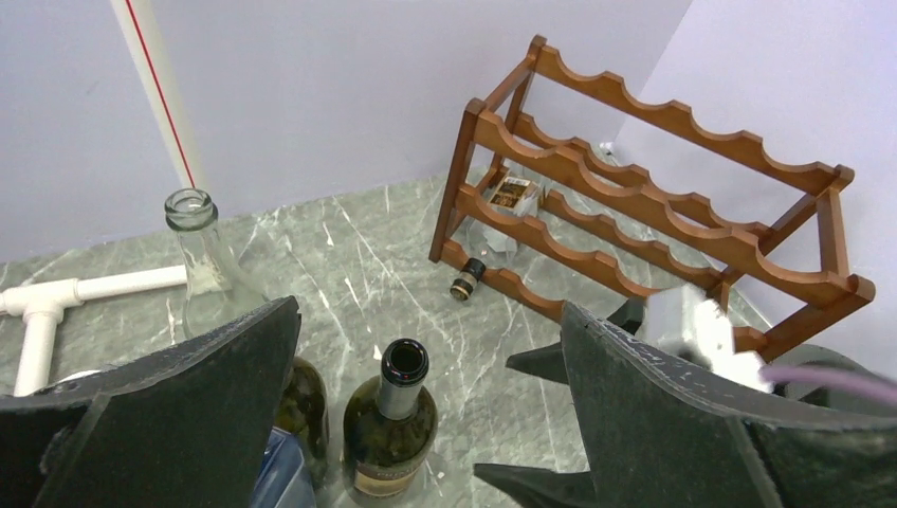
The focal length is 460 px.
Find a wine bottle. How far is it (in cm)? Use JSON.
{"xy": [300, 418], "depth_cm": 33.6}
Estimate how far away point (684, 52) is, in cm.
80.3
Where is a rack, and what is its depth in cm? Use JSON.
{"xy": [836, 291], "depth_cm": 43.5}
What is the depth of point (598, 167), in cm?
69.5
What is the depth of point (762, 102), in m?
0.710
